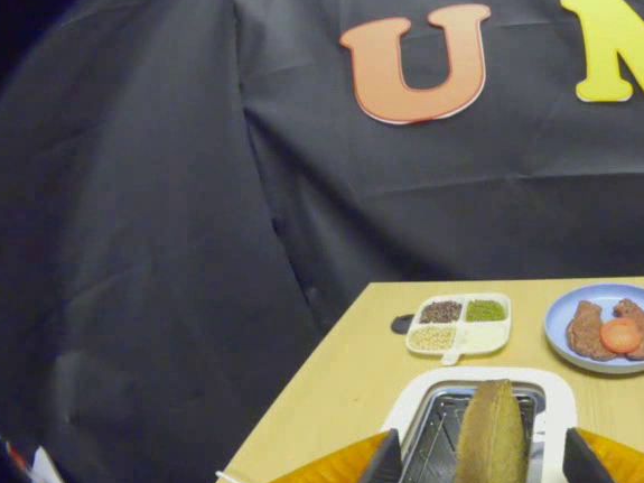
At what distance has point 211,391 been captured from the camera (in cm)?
74.4

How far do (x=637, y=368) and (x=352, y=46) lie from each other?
2.886 feet

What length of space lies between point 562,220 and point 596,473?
698 millimetres

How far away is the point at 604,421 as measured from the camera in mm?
247

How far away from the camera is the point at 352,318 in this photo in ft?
2.161

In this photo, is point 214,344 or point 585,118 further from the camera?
point 214,344

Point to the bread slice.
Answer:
(491,462)

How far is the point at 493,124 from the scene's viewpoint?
63.6cm

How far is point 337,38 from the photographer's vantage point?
0.724 meters

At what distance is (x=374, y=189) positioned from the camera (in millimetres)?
801

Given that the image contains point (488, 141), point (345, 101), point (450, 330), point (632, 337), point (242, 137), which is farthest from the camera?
point (242, 137)

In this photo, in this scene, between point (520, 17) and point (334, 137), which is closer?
point (520, 17)

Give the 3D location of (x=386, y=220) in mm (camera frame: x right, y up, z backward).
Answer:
(146, 54, -808)

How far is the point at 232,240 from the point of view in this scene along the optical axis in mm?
824

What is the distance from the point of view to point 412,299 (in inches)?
26.10

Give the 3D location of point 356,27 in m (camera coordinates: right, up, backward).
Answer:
(0.006, 0.561, -0.697)

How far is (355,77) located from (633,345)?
790 millimetres

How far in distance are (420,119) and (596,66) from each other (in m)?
0.389
